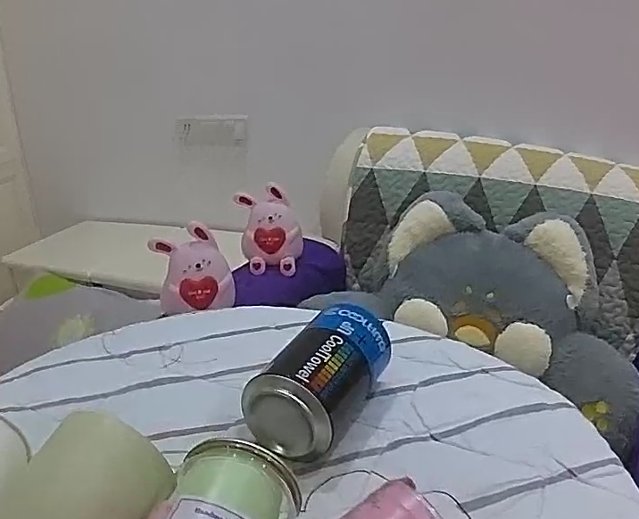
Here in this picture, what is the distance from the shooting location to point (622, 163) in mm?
996

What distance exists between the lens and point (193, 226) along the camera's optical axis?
812 millimetres

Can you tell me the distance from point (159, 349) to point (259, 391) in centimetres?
18.1

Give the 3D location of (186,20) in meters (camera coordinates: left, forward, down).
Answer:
(0.329, 1.421, -0.691)

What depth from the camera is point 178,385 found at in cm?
41.9

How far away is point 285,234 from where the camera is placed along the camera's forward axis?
102.3 cm

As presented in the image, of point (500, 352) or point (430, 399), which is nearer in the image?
point (430, 399)

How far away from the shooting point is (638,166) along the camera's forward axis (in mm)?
1014

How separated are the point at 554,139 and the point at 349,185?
46.2 centimetres

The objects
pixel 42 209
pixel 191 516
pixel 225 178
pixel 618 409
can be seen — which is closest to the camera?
pixel 191 516

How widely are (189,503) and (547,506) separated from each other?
0.705 ft

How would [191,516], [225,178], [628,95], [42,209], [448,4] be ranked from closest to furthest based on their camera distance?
[191,516] → [628,95] → [448,4] → [225,178] → [42,209]

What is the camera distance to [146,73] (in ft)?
5.10

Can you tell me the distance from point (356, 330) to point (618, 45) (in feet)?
3.19

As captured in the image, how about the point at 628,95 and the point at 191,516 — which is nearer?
the point at 191,516

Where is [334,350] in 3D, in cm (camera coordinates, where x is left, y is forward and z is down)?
(-1.0, 35.4, 5.9)

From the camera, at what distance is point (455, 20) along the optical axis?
1.11 metres

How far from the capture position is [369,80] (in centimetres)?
125.6

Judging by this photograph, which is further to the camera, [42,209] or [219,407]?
[42,209]

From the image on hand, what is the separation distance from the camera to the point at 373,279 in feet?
3.36

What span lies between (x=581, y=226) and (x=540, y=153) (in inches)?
7.58

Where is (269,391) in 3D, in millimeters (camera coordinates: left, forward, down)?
(29, 323, 79)

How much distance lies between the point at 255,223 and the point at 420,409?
0.69 m
